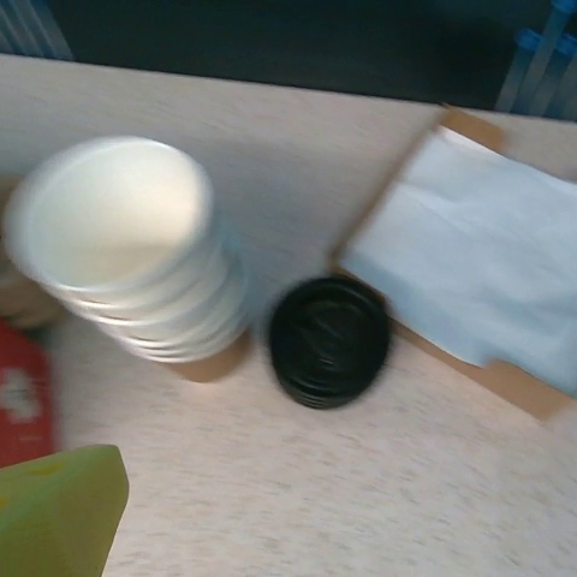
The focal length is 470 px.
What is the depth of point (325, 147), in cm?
48.8
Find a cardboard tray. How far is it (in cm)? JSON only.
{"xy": [522, 390], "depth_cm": 33.7}
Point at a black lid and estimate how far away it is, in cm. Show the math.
Location: (329, 327)
Opposite edges: (329, 277), (329, 408)
Size in the image = 408 - 277 = 131 px
True size ≈ 9.3 cm
Depth = focal length · true size / size in the image = 470 · 9.3 / 131 = 33.4 cm
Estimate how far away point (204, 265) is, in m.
0.227
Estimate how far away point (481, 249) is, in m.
0.390
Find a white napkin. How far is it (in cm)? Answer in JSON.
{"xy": [498, 257], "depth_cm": 38.7}
